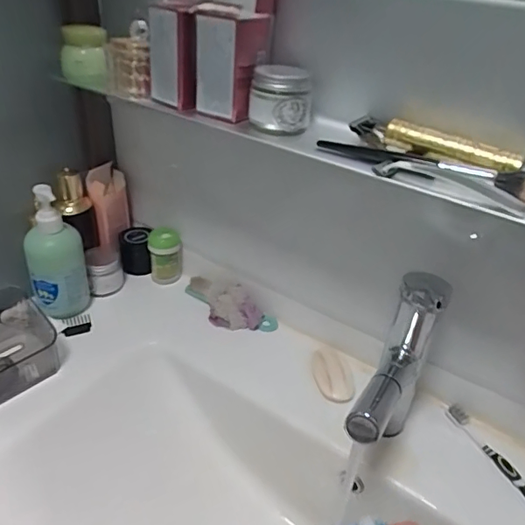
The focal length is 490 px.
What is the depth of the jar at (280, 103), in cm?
49.0
